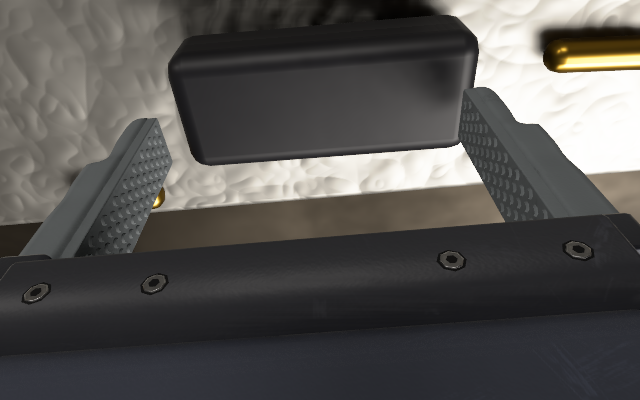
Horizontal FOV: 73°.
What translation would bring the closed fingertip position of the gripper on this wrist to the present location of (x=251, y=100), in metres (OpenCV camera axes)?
(-0.023, -0.011, 0.005)

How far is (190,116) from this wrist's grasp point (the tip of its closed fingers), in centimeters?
4.9

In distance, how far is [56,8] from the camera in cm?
17.7

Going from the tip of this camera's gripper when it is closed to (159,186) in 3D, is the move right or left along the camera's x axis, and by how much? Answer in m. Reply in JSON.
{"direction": "left", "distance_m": 0.054}

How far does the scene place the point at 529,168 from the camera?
4.42 inches

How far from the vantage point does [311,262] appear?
74 millimetres

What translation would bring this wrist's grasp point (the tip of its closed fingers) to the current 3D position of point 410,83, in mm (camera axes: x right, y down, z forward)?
(38, -17, 2)

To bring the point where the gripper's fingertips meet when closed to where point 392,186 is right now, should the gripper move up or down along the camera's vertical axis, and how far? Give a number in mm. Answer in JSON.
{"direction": "down", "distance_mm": 20}

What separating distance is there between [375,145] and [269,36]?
0.199 ft

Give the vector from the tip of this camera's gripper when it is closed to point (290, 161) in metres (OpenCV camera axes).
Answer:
(-0.012, 0.007, 0.064)

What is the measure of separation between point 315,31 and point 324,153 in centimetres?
4.9

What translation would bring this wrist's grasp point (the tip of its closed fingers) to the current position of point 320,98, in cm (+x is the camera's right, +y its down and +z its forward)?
(0.4, -1.2, 0.5)

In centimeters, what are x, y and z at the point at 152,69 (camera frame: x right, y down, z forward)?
(-7.5, -5.9, 19.3)

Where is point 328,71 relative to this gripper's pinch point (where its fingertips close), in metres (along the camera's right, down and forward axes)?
(0.006, -0.020, -0.001)

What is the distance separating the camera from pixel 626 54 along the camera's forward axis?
18.1 cm

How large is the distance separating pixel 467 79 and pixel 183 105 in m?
0.11

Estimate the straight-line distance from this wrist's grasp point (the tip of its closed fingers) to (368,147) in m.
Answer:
0.03

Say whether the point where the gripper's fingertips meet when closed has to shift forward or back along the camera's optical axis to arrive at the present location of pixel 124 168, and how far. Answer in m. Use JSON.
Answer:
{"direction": "back", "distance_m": 0.031}

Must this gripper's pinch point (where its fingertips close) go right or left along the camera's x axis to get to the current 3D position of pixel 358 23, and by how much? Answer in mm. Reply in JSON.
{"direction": "right", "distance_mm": 19}

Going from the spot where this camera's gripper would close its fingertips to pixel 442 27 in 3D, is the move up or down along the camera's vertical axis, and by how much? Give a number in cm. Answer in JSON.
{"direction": "up", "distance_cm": 3.8}
